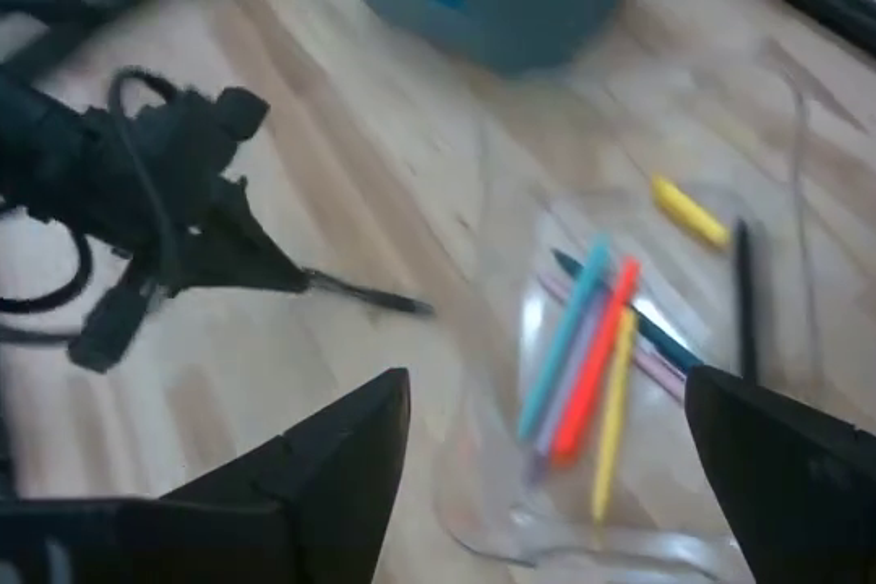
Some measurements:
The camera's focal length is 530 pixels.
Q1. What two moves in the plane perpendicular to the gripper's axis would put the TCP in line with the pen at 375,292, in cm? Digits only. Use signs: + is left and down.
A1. [10.5, 8.4]

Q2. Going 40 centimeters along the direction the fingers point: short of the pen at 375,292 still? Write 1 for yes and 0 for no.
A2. 0

